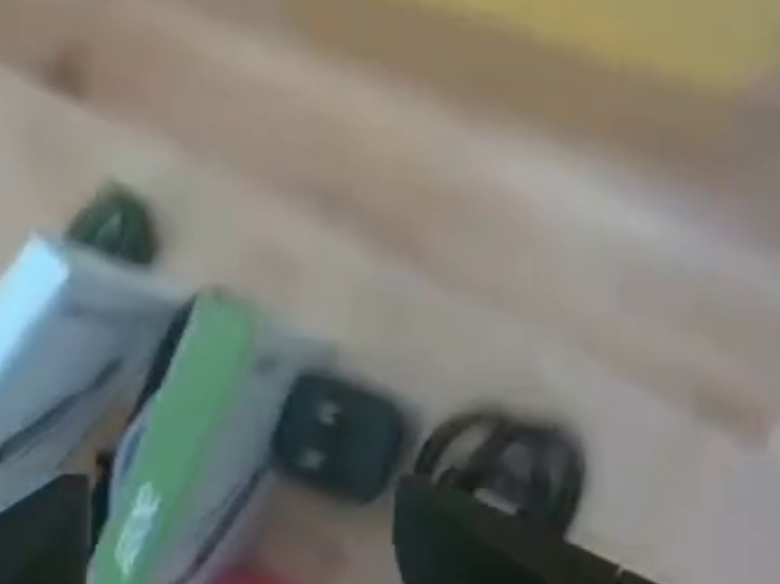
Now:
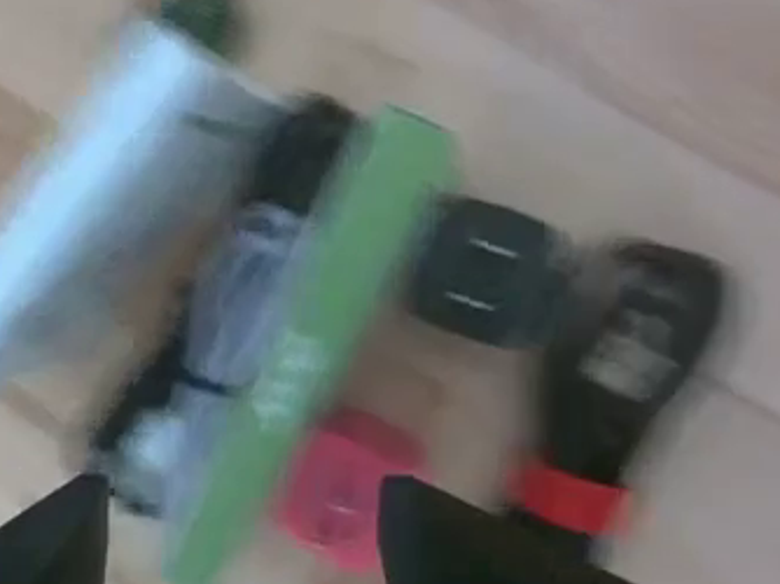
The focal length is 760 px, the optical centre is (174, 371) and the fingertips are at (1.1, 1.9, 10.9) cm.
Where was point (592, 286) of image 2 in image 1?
[453, 446]
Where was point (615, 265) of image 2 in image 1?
[466, 425]
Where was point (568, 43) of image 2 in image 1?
[423, 250]
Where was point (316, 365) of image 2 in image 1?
[156, 512]
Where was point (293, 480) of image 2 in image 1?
out of view
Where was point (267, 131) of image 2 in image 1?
[163, 324]
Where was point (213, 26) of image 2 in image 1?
[124, 237]
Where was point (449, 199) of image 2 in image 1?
[310, 373]
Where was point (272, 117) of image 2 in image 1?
[165, 312]
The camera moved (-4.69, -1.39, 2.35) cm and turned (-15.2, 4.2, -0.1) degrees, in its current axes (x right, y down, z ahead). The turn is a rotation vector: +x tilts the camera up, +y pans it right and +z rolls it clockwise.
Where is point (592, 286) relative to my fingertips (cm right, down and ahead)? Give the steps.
In image 1: (453, 446)
Lens distortion: small
Without the rotation = (453, 446) rotated by (15.2, -4.2, 0.1) degrees = (393, 244)
Disparity in x = 393 - 592 = -199 px
Pixels from centre = 393 - 174 = 219 px
Depth = (focal length * move right - pixels from centre * move ahead) / disparity = (760 * (-4.69) - 219 * 2.35) / (-199) = (-3564.4 - 514.65) / (-199) = -4079.05 / (-199) = 20.5 cm
Right of the camera = (x - centre x) * depth / focal length = (592 - 174) * 20.5 / 760 = 11.3 cm
Down from the camera = (y - centre y) * depth / focal length = (286 - 371) * 20.5 / 760 = -2.3 cm
From the fingertips = (right, down, depth) - fingertips = (11.3, -2.3, 20.5) - (1.1, 1.9, 10.9) = (10.2, -4.2, 9.6) cm
Between the fingers? no
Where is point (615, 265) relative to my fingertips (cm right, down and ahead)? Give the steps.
In image 1: (466, 425)
Lens distortion: small
Without the rotation = (466, 425) rotated by (15.2, -4.2, 0.1) degrees = (408, 223)
Disparity in x = 408 - 615 = -207 px
Pixels from centre = 408 - 174 = 234 px
Depth = (focal length * move right - pixels from centre * move ahead) / disparity = (760 * (-4.69) - 234 * 2.35) / (-207) = (-3564.4 - 549.9) / (-207) = -4114.3 / (-207) = 19.9 cm
Right of the camera ≈ 11.7 cm
Down from the camera ≈ -2.8 cm
From the fingertips = (right, down, depth) - fingertips = (11.7, -2.8, 19.9) - (1.1, 1.9, 10.9) = (10.6, -4.7, 9.0) cm
Between the fingers? no
